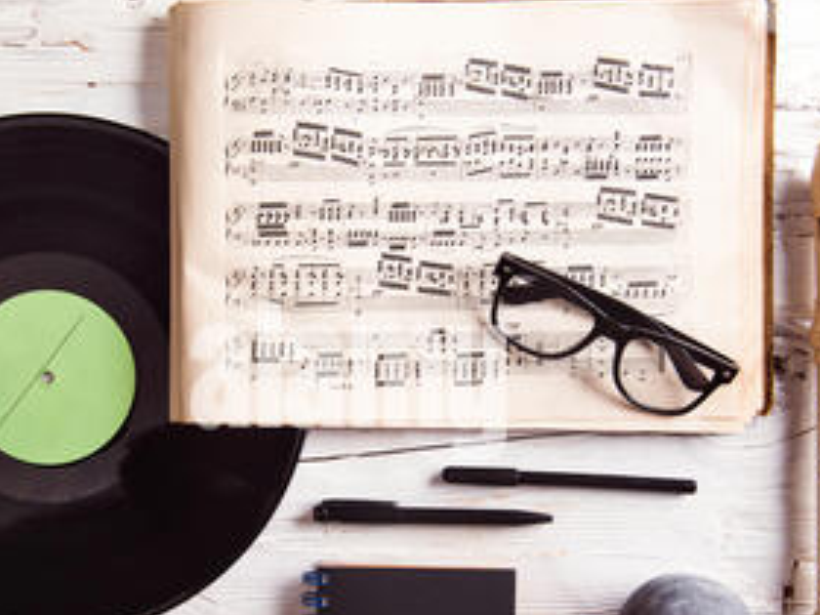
**Question:** I'd like the distance from the camera to the open sheet music book.
A. 1.326 m B. 0.294 m C. 0.625 m
**Answer:** C

**Question:** How long is the black-framed eyeglasses physically?
A. 0.140 m B. 0.068 m
**Answer:** A

**Question:** Okay, and how long is the open sheet music book?
A. 0.341 m B. 0.088 m C. 0.673 m D. 0.173 m
**Answer:** A

**Question:** Quick question, how long is the black ballpoint pen at column 569, row 481?
A. 0.419 m B. 0.148 m C. 0.704 m D. 0.249 m
**Answer:** B

**Question:** Depth reading at the black-framed eyeglasses?
A. 0.321 m B. 1.192 m C. 0.619 m D. 0.167 m
**Answer:** C

